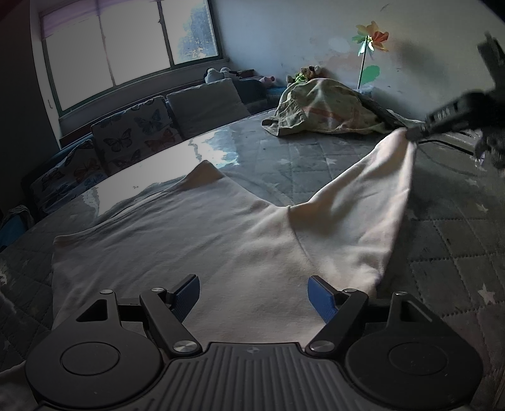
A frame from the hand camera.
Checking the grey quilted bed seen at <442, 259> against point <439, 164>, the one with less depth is the grey quilted bed seen at <442, 259>.
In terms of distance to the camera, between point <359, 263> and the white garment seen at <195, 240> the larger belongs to the white garment seen at <195, 240>.
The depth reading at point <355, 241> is 0.188 m.
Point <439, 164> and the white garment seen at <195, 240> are 0.380 m apart.
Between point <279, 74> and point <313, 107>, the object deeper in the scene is point <279, 74>.
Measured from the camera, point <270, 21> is 1.642 m away.
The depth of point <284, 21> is 1.545 m.
